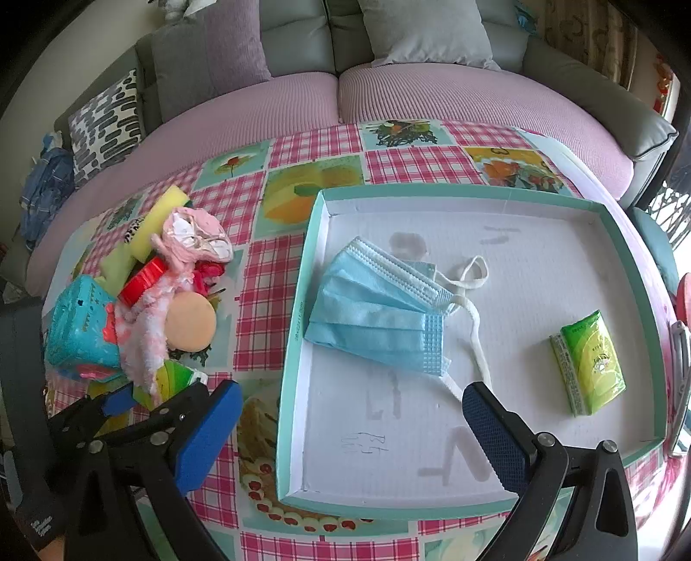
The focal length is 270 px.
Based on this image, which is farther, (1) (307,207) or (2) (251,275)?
(1) (307,207)

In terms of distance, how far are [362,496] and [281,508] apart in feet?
0.182

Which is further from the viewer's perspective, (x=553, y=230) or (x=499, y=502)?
(x=553, y=230)

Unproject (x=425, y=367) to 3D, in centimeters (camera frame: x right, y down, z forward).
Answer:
(4.2, 3.6, 14.3)

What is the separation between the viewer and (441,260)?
192 millimetres

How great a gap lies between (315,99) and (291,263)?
465 millimetres

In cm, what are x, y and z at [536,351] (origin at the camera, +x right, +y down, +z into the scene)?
(12.9, 3.2, 14.9)

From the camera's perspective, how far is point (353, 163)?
10.66 inches

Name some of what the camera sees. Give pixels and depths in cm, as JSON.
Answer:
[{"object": "round tan puff", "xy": [190, 321], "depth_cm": 18.1}, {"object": "blue face mask", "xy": [380, 315], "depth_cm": 15.3}, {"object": "pink sofa", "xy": [432, 99], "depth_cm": 36.3}, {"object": "teal-rimmed tray", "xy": [298, 302], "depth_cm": 16.7}]

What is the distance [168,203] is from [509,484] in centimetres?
28.8

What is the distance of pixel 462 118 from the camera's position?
335mm

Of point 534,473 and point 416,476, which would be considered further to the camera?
point 416,476

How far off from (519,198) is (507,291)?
92 mm

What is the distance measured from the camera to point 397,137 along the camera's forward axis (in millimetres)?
289

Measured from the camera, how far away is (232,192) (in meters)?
0.281

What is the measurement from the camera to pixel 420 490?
0.127 meters

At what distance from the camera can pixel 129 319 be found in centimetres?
16.7

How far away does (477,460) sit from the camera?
128 millimetres
